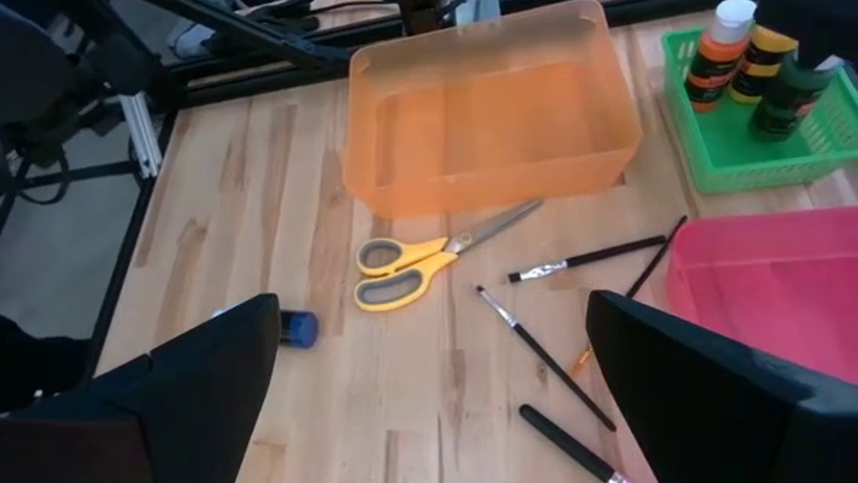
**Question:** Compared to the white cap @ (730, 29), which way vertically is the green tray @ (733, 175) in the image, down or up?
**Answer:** Down.

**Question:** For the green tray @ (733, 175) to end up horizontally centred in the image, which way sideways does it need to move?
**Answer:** Left.

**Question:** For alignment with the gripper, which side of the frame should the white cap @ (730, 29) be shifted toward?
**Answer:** Left.

